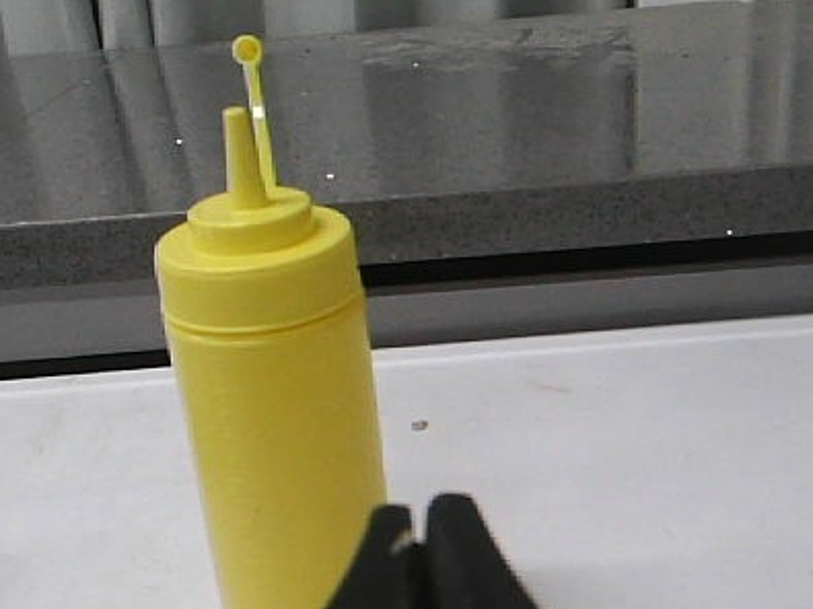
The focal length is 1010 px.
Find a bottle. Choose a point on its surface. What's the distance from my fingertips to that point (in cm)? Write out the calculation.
Where the fingertips would meet: pixel (447, 577), depth ≈ 11.7 cm
Bottle: pixel (266, 324), depth ≈ 29.5 cm
Ahead = object depth - fingertip depth = 29.5 - 11.7 = 17.8 cm
Right of the fingertips ≈ -4.8 cm
Down from the fingertips ≈ -2.5 cm
Straight-line distance = sqrt(ahead^2 + right^2 + down^2) = sqrt(17.8^2 + (-4.8)^2 + (-2.5)^2) = 18.6 cm
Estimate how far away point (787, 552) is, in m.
0.406
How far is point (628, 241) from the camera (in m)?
0.572
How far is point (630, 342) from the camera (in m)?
0.583
